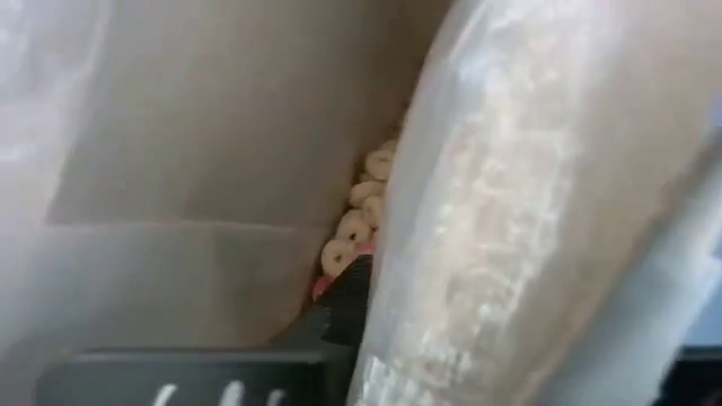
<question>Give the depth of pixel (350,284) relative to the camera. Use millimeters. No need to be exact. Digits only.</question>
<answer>81</answer>
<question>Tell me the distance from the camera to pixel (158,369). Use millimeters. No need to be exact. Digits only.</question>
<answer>34</answer>
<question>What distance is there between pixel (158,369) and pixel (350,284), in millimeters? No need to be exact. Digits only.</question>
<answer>49</answer>
